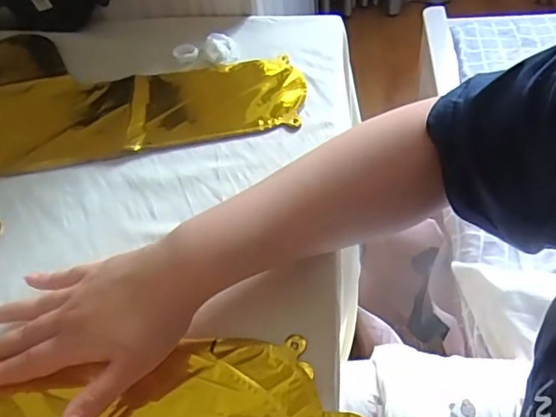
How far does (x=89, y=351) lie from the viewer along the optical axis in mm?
373

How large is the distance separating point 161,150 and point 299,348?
0.253 metres

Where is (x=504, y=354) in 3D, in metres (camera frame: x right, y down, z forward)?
(0.297, 0.190, 0.698)

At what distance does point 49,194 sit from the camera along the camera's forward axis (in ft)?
1.678

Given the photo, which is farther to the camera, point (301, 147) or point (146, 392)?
point (301, 147)

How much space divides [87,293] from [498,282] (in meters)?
0.542

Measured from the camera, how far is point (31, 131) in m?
0.562

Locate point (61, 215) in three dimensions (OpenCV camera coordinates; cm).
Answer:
(-19.8, 0.6, 49.5)

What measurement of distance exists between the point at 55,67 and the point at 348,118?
0.363 meters

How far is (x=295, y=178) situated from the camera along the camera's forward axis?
1.252ft

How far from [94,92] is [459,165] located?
420 millimetres

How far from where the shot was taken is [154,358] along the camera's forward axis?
36.9cm

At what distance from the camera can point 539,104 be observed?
299mm

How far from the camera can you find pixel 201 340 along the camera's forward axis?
1.296 ft

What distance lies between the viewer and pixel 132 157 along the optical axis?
1.741ft

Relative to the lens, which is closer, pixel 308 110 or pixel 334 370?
pixel 334 370

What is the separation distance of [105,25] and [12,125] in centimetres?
19.8

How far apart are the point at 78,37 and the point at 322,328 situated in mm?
501

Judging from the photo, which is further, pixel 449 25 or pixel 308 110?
pixel 449 25

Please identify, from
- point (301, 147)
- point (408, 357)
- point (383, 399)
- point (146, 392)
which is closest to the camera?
point (146, 392)

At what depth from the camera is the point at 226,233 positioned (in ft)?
1.245

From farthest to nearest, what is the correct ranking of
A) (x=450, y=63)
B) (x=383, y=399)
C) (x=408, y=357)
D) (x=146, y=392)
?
(x=450, y=63) → (x=408, y=357) → (x=383, y=399) → (x=146, y=392)

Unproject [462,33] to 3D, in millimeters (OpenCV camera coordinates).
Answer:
(419, -397, 1175)
